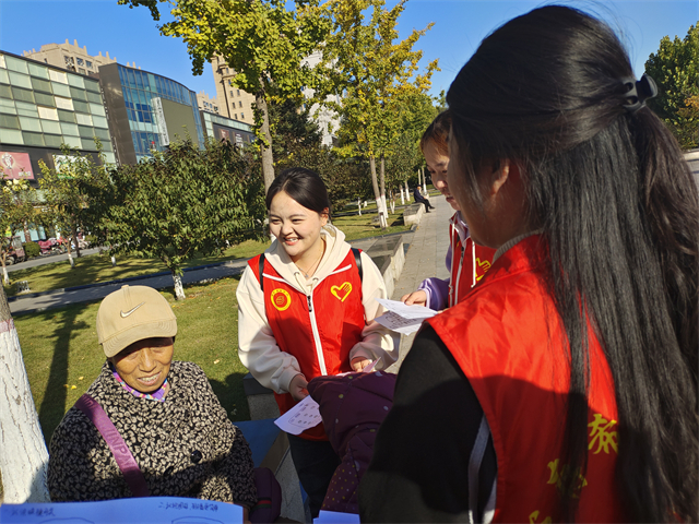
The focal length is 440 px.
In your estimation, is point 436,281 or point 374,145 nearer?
point 436,281

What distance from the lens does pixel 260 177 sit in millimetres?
13742

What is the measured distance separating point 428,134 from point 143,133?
6056cm

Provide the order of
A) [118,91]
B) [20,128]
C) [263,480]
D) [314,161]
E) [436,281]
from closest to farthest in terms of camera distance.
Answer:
1. [263,480]
2. [436,281]
3. [314,161]
4. [20,128]
5. [118,91]

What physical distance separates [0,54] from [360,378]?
164 ft

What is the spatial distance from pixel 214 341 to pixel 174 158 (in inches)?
216

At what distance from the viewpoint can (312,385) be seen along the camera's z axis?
5.62 ft

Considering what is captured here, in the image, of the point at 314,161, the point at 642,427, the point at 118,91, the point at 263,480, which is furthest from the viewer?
the point at 118,91

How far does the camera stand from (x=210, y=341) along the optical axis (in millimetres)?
6863

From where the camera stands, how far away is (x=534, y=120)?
2.45 feet

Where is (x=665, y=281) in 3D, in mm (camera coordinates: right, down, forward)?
(557, 34, 779)

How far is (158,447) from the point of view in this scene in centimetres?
177

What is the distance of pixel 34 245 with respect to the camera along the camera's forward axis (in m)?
30.7

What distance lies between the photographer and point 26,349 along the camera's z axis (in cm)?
756

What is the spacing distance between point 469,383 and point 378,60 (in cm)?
1741

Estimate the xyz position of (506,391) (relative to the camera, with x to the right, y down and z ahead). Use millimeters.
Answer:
(243, 201, 687)

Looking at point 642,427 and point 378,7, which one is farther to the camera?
point 378,7

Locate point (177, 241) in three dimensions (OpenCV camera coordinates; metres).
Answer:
(-3.71, -0.44, 9.52)

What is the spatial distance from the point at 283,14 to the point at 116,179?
5008mm

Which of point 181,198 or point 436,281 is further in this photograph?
point 181,198

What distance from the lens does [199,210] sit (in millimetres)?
9391

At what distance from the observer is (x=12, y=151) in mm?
38938

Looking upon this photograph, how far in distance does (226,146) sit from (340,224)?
43.1 ft
